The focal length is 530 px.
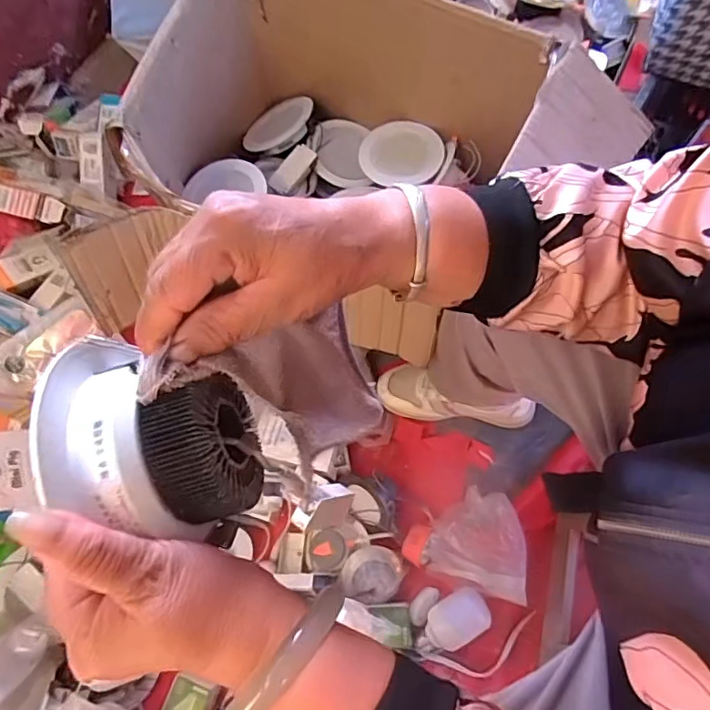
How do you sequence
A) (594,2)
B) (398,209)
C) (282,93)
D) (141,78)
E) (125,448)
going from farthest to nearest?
(282,93) > (594,2) > (141,78) > (398,209) > (125,448)

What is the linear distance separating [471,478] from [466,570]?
0.529 ft

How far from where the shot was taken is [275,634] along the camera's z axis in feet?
0.780

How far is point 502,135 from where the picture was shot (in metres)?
0.801

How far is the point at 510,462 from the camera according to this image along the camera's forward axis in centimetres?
80.2

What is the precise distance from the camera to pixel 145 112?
69.4 centimetres

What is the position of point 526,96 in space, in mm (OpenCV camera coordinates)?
(235, -351, 721)

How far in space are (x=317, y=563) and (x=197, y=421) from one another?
52.3 centimetres

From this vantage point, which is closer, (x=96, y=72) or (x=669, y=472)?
(x=669, y=472)

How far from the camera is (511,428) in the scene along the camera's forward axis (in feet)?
2.705

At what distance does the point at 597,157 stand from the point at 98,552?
2.158 ft

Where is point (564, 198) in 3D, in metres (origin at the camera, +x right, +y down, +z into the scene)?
(0.117, -0.086, 0.292)

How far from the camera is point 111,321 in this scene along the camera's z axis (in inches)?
26.67

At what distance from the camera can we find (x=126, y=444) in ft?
0.773

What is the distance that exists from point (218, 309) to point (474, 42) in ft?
2.037

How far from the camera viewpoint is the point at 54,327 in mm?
899

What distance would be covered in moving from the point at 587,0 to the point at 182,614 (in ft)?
3.101

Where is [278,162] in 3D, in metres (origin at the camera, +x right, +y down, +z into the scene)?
(-0.127, -0.324, 0.911)

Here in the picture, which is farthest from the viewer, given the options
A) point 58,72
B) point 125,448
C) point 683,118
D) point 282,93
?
point 58,72

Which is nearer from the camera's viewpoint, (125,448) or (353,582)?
(125,448)

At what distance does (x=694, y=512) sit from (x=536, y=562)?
0.570 m

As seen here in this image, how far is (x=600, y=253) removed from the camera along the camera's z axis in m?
0.301

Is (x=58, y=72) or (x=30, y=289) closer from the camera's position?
(x=30, y=289)
